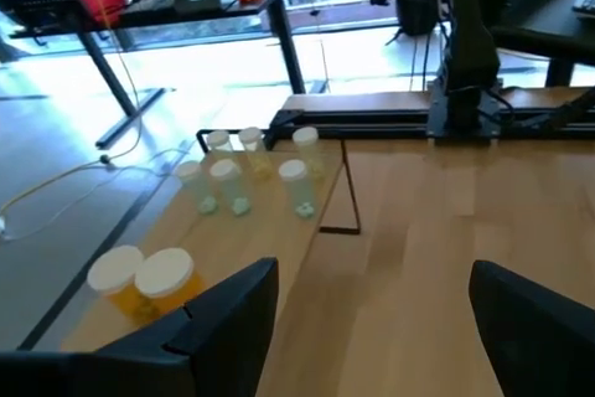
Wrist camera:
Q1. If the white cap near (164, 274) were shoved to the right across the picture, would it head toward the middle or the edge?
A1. the middle

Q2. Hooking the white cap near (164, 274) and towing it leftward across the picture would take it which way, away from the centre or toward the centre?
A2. away from the centre

